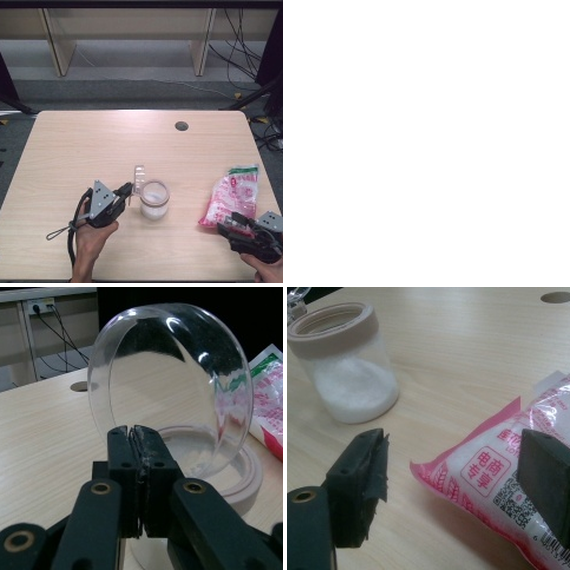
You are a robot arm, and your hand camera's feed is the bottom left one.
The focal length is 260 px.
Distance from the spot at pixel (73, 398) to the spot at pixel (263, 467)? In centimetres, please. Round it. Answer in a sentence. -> Going straight from the spot at pixel (263, 467) to the spot at pixel (73, 398) covers 30 cm.
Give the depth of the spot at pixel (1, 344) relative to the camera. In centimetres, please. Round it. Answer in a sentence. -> Seen from the camera, the spot at pixel (1, 344) lies at a depth of 129 cm.
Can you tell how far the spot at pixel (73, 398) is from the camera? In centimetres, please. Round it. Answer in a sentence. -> The distance between the lens and the spot at pixel (73, 398) is 43 cm.
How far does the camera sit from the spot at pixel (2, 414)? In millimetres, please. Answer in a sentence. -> The range from the camera to the spot at pixel (2, 414) is 372 mm.
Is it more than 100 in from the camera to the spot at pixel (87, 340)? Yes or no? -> no
